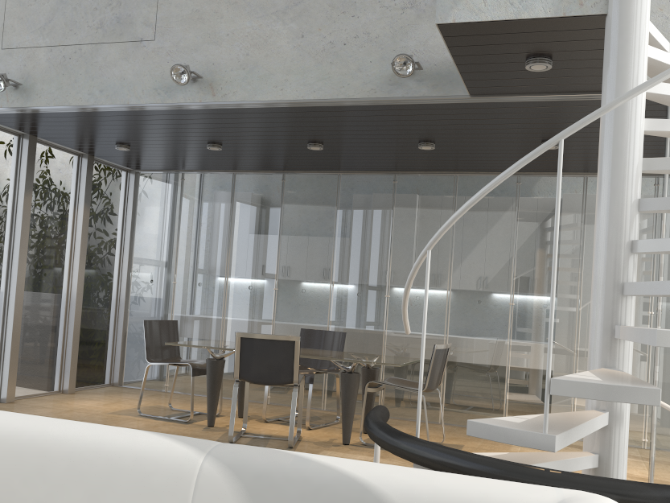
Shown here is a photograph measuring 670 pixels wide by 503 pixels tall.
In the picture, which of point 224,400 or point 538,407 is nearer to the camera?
point 538,407

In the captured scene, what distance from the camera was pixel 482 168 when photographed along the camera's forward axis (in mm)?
7363

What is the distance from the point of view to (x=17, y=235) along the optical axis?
23.6ft

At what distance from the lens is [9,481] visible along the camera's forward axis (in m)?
2.47

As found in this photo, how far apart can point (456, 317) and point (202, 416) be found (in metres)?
2.83

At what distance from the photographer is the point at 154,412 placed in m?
7.11

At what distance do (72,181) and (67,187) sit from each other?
0.38ft

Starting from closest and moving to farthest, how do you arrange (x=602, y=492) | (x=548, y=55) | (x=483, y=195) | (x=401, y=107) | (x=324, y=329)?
1. (x=602, y=492)
2. (x=483, y=195)
3. (x=548, y=55)
4. (x=401, y=107)
5. (x=324, y=329)

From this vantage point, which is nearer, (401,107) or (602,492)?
(602,492)

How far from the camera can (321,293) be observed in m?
8.09

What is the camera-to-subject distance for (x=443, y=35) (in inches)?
153

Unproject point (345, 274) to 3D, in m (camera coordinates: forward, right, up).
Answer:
(8.02, 0.12, -0.26)

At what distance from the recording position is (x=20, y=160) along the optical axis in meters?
7.26

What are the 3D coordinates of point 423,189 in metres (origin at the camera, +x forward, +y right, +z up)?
(7.80, 0.97, 0.67)

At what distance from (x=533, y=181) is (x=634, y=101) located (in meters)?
4.12

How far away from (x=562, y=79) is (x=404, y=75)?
1055 mm

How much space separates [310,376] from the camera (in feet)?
22.1

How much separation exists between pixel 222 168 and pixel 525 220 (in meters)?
3.51

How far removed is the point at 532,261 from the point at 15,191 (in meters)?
5.30

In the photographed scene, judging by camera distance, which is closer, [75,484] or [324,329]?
[75,484]

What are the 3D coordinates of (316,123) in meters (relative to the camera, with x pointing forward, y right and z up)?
(5.99, -0.15, 1.07)

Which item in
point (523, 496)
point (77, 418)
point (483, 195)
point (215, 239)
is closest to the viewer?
point (523, 496)

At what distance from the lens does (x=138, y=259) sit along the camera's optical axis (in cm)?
890
